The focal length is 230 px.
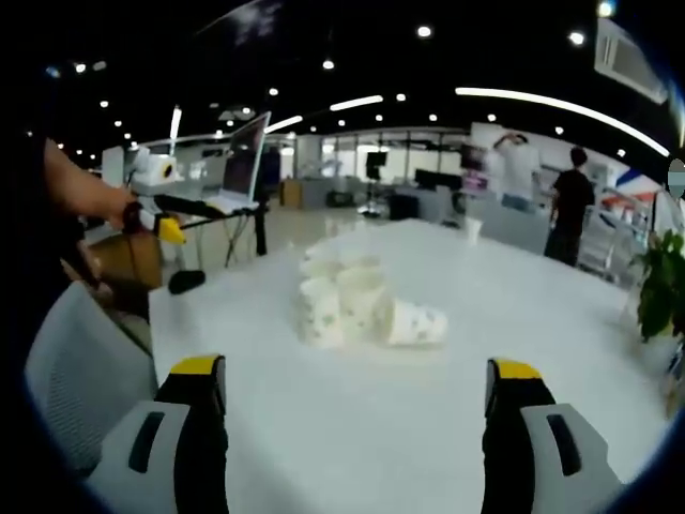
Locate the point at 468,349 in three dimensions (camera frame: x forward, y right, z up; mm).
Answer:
(305, 180, -141)

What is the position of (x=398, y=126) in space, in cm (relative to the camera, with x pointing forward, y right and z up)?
(497.8, 114.4, 338.5)

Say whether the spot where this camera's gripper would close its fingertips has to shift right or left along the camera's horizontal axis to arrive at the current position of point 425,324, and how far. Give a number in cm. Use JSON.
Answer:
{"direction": "right", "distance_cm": 8.8}

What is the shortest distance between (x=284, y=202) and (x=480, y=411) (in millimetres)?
5589

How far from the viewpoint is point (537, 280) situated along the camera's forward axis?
0.549 metres

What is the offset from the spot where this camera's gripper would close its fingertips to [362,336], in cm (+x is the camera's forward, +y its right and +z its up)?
(20.9, 0.2, -6.3)

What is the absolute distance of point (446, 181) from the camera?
4.627 m

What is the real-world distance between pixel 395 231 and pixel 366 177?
4055mm

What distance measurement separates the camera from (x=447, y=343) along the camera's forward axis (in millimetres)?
322

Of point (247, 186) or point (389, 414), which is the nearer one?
point (389, 414)

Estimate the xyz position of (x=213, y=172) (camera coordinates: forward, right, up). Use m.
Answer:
(4.580, -3.498, 2.178)

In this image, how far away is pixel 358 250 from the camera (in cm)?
70.1

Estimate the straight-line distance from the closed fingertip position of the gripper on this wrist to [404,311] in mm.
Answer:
177

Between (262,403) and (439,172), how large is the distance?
5520mm

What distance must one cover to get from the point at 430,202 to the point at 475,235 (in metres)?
3.411

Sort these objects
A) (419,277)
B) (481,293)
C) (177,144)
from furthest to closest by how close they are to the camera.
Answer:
(177,144)
(419,277)
(481,293)

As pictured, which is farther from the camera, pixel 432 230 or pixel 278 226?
pixel 278 226

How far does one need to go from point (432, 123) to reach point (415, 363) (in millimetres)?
5957

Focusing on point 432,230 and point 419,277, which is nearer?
point 419,277

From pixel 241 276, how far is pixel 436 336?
1.438 feet

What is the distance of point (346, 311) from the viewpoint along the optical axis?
0.318m

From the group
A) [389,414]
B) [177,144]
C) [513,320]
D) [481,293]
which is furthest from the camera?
[177,144]

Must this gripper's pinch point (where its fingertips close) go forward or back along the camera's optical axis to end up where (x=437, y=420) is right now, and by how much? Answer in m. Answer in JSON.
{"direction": "forward", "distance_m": 0.068}

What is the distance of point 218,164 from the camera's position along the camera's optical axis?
4582mm

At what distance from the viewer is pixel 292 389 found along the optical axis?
0.770ft

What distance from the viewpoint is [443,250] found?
0.758 m

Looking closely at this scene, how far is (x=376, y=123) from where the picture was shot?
198.62 inches
